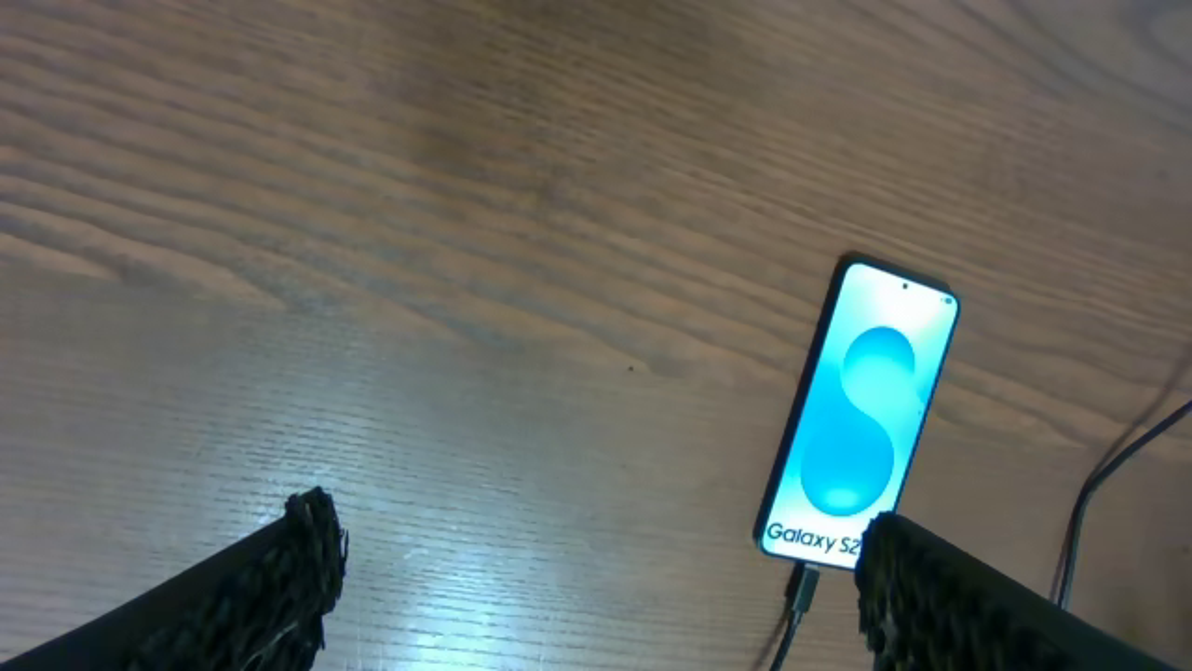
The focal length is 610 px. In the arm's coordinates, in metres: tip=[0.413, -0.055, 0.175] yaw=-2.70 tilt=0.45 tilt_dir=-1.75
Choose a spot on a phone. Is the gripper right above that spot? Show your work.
Phone: at (891, 308)
Going straight down, the gripper lands at: (485, 375)
Gap right in the image ≈ 0.205 m
Gap up in the image ≈ 0.030 m
Image right, in the arm's axes = (cos(yaw), sin(yaw)) = (cos(-2.70), sin(-2.70)) = (-0.904, -0.427)
Image up, in the arm's axes = (-sin(yaw), cos(yaw)) = (0.427, -0.904)
Move = gap right · image right + gap up · image up = 0.205 · (-0.904, -0.427) + 0.030 · (0.427, -0.904) = (-0.173, -0.115) m
New position = tip + move = (0.413, -0.055) + (-0.173, -0.115) = (0.240, -0.170) m
Length of the move = √((-0.173)² + (-0.115)²) = 0.208 m
Lined up (within 0.02 m)? 0.208 ≥ 0.02, so no
